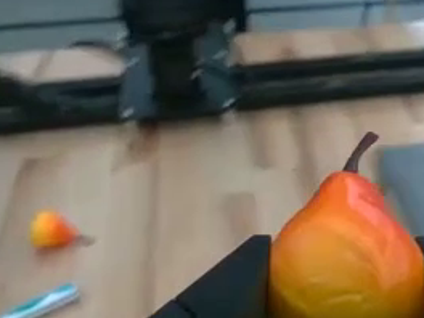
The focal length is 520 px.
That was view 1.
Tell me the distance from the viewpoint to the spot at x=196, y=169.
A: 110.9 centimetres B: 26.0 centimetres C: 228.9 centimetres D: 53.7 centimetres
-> D
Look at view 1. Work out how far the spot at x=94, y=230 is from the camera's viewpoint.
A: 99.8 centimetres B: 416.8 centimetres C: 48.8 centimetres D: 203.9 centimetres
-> C
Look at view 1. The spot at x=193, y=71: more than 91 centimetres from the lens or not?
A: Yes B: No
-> B
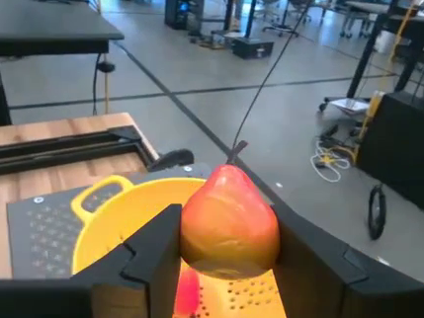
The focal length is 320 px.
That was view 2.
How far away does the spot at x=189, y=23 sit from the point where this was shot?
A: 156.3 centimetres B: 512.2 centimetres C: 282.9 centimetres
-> B
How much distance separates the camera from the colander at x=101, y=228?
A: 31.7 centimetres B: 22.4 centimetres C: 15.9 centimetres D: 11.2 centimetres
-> B
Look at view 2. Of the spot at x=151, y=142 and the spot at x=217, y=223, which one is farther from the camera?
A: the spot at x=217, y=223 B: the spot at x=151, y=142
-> B
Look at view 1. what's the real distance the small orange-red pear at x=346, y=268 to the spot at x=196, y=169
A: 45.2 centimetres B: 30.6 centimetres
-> A
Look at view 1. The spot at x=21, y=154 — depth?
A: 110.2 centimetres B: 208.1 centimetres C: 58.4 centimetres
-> C
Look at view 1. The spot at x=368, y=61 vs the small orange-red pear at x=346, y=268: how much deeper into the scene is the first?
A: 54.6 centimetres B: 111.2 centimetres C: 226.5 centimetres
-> A
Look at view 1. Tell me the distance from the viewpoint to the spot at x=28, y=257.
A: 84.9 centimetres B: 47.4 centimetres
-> B
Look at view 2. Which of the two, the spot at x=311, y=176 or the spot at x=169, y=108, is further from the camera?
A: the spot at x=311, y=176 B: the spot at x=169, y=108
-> B
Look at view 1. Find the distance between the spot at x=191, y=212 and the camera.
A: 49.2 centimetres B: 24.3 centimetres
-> A
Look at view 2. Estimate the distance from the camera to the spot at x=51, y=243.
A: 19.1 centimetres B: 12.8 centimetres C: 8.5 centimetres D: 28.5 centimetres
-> D
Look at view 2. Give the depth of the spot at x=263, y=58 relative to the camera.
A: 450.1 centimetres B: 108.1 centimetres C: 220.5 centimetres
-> A
